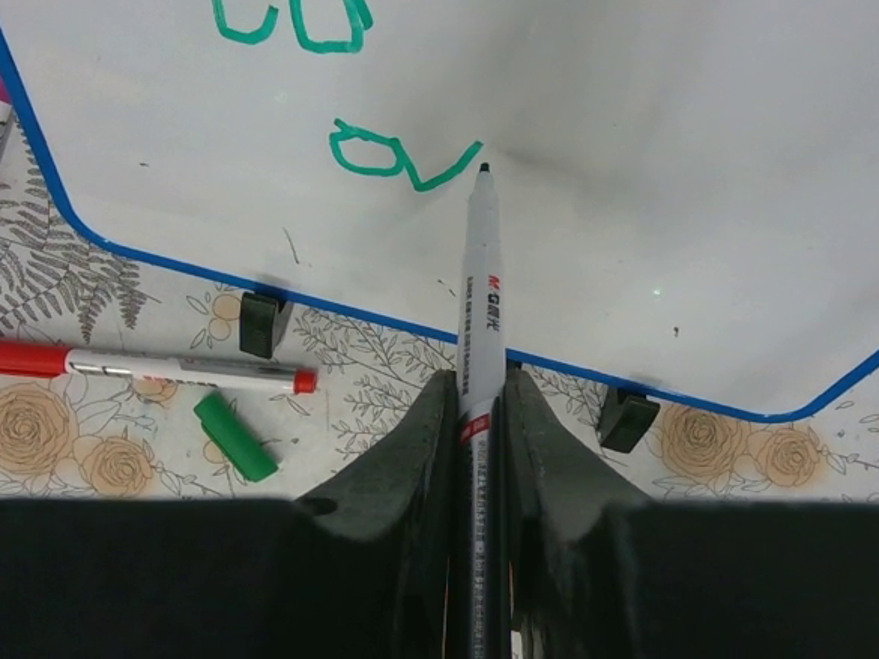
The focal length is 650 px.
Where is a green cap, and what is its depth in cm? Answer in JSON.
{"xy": [227, 433], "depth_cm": 26.7}
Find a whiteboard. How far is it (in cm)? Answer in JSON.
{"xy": [785, 122], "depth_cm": 16.8}
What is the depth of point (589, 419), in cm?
28.4
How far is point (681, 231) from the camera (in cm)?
20.1
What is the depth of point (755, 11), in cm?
15.1
